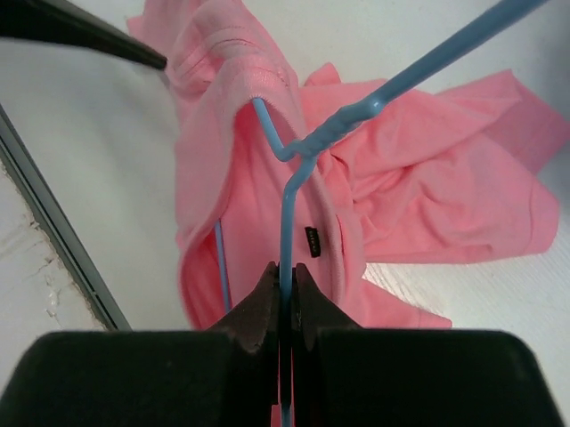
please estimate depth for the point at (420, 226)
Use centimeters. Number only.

27.4

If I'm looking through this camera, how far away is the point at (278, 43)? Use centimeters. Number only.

32.3

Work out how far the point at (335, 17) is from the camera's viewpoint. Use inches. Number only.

12.8

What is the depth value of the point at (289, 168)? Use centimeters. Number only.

17.8

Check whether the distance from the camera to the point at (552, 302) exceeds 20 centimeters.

Yes.

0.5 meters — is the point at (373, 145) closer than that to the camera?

Yes.

